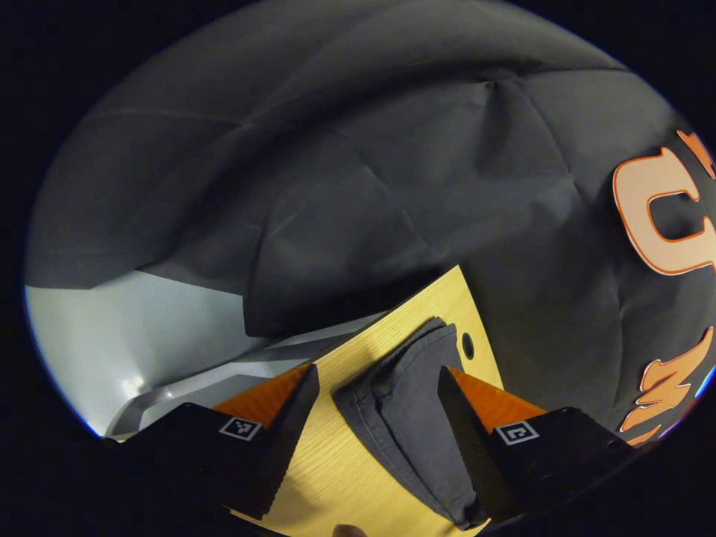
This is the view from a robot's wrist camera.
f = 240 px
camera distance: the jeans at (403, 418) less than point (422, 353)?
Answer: Yep
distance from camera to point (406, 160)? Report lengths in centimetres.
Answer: About 44.4 centimetres from the camera.
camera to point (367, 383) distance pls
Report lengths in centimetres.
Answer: 17.4 centimetres from the camera.
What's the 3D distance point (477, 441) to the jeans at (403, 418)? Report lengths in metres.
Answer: Best guess: 0.145 metres.
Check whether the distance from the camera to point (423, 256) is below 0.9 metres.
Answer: Yep
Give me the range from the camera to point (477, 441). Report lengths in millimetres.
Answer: 61 millimetres from the camera.
